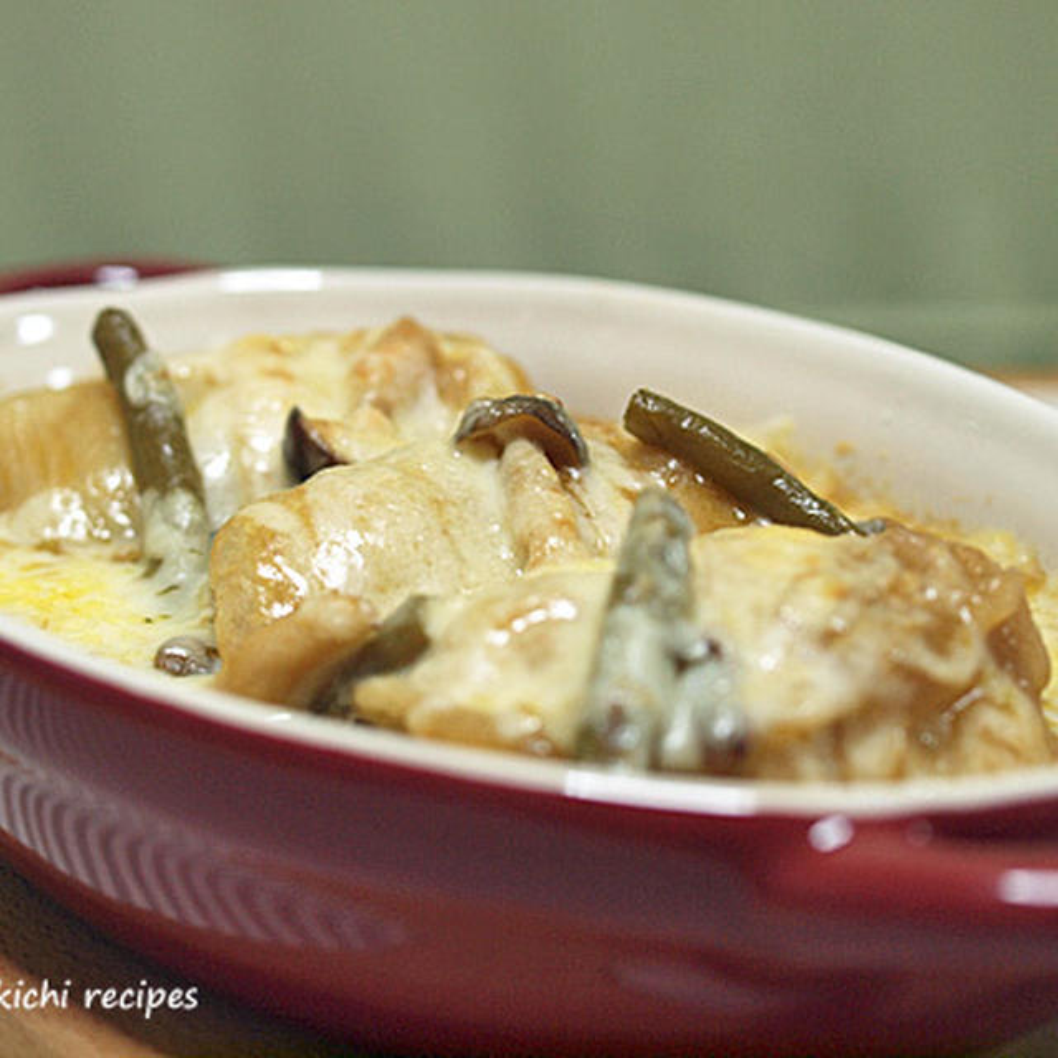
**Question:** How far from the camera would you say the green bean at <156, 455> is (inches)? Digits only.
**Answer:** 15.6

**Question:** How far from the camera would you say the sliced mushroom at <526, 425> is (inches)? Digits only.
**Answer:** 14.4

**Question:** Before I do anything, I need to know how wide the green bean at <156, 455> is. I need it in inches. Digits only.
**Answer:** 0.3

